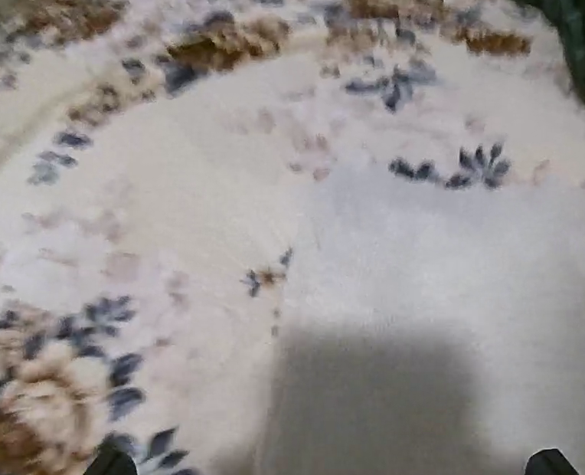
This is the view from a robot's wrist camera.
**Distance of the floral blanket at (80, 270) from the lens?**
About 0.343 meters.

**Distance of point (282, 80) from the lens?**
About 0.483 meters.

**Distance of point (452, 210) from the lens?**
About 0.380 meters.

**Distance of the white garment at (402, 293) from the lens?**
About 0.333 meters.

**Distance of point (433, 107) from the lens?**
About 0.456 meters.

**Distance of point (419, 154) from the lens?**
About 0.418 meters.

